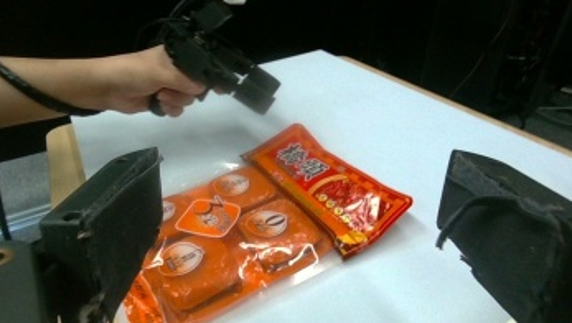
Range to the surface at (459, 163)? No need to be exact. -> roughly 9 centimetres
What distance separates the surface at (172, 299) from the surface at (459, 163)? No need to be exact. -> roughly 25 centimetres
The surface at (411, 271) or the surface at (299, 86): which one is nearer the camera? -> the surface at (411, 271)
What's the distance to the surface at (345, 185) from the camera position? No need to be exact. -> roughly 37 centimetres
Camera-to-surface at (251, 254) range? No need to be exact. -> roughly 32 centimetres
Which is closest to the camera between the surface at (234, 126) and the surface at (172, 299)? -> the surface at (172, 299)
